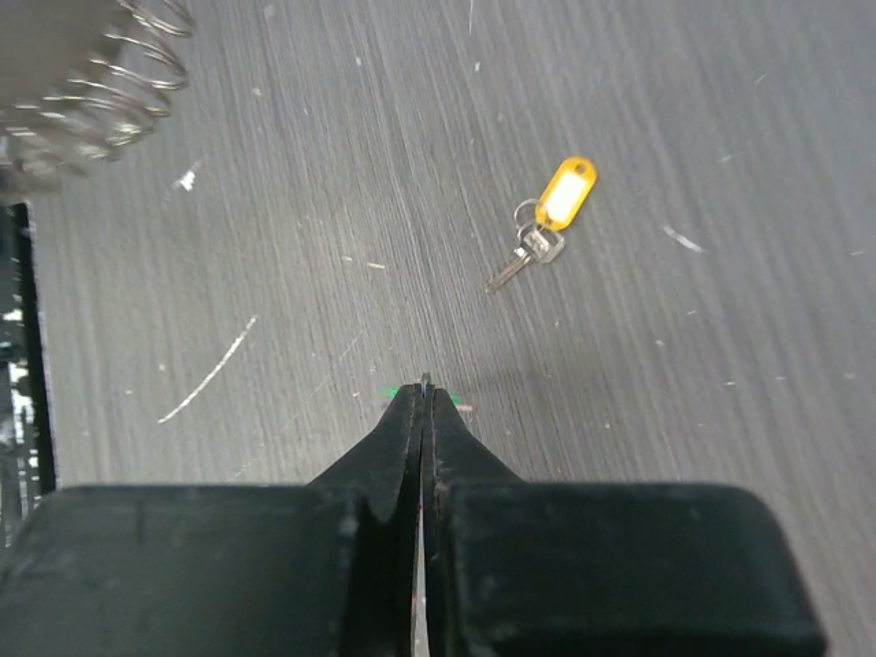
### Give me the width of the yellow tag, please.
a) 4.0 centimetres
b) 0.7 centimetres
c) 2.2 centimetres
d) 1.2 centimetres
c

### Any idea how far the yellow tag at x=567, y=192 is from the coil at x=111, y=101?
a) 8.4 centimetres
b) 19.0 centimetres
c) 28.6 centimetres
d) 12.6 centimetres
c

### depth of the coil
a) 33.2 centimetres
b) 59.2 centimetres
a

